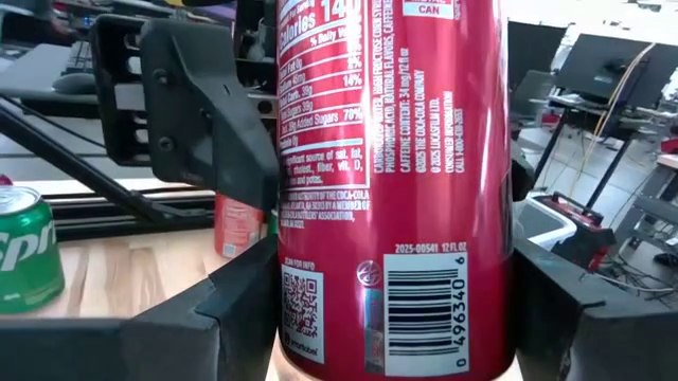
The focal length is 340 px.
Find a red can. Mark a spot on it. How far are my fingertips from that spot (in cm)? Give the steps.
Where the fingertips would meet: at (377, 252), depth ≈ 10.9 cm
Red can: at (394, 144), depth ≈ 7.0 cm
Forward = object depth - fingertip depth = 7.0 - 10.9 = -3.9 cm
Right of the fingertips ≈ 0.0 cm
Down from the fingertips ≈ -2.9 cm
Distance = sqrt(forward^2 + right^2 + down^2) = sqrt((-3.9)^2 + 0.0^2 + (-2.9)^2) = 4.9 cm
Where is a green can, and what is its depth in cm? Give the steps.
Position in the image: (32, 271)
Opposite edges: (32, 189), (32, 309)
Size in pixels = 309 - 189 = 120 px
Actual size ≈ 12.7 cm
Depth = focal length * actual size / size in pixels = 340 * 12.7 / 120 = 36.0 cm
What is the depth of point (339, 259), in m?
0.072
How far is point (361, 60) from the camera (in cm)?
7.2
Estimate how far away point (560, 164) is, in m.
3.136
